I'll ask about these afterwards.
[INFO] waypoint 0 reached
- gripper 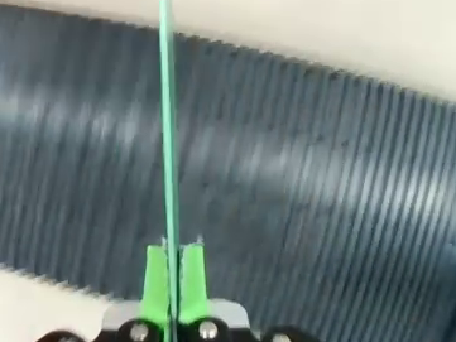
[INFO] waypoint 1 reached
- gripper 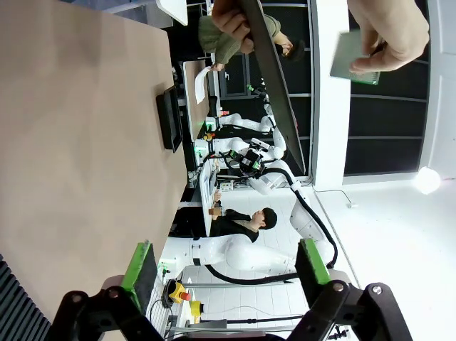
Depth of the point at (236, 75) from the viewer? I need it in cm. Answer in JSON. {"answer_cm": 444.7}
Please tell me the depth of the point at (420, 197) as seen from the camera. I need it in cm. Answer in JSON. {"answer_cm": 420.1}
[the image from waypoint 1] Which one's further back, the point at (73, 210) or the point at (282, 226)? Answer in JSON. {"answer": "point at (282, 226)"}
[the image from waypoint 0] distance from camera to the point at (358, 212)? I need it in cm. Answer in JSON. {"answer_cm": 29.5}
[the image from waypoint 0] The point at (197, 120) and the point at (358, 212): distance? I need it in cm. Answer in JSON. {"answer_cm": 12.1}
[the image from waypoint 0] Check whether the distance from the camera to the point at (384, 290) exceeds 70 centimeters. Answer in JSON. {"answer": false}
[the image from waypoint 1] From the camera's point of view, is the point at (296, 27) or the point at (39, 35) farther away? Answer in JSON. {"answer": "point at (296, 27)"}
